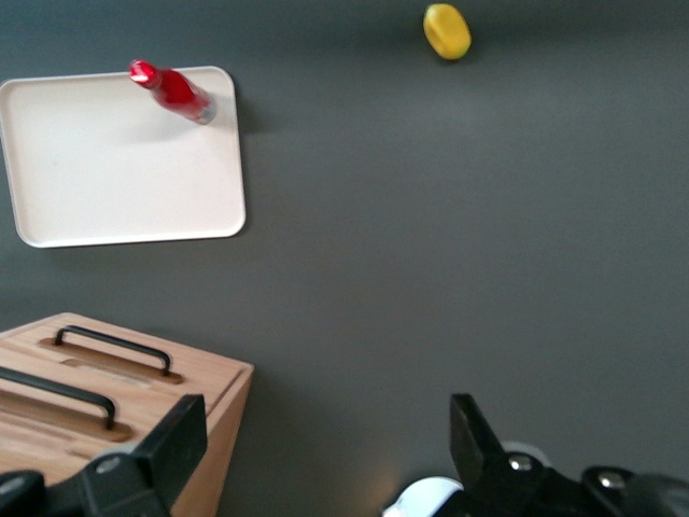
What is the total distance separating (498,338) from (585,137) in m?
0.349

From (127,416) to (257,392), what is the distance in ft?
0.892

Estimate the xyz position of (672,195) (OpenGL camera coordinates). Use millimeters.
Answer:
(518, 102, -659)

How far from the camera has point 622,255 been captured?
26.41 inches

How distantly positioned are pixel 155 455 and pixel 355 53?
2.134ft

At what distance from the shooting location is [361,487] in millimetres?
711

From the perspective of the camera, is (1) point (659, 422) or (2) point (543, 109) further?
(1) point (659, 422)

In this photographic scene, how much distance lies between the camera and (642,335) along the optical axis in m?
0.684

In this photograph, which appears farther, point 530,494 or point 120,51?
point 120,51

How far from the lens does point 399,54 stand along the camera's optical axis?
0.638 metres

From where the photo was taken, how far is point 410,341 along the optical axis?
0.685m

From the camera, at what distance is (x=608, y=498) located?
0.269 ft

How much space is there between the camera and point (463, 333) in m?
0.683

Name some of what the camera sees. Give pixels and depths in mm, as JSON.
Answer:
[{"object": "bottle", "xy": [173, 92], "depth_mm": 515}, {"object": "tray", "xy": [120, 161], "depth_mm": 654}]

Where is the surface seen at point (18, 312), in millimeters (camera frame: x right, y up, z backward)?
(-547, -89, -680)

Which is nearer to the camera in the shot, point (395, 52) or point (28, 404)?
point (28, 404)

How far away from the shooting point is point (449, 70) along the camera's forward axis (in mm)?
639

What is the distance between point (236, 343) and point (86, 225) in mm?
307
